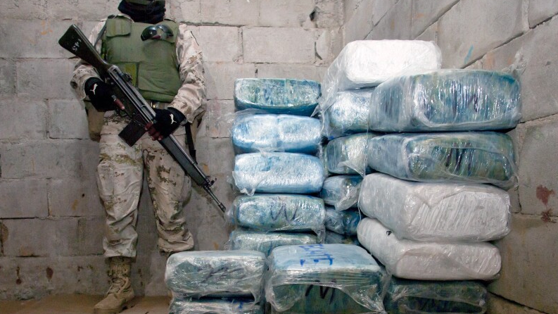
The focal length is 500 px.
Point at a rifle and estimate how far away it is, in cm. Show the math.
Location: (134, 106)
Endpoints: (66, 32), (224, 212)
Size in the image = sqrt((224 - 66)^2 + (212 - 32)^2) = 240 px
True size: about 104.5 cm
Depth = focal length * true size / size in the image = 500 * 104.5 / 240 = 217.7 cm
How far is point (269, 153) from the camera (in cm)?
208.1
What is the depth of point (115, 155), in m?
2.249
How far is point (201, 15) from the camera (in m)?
2.615
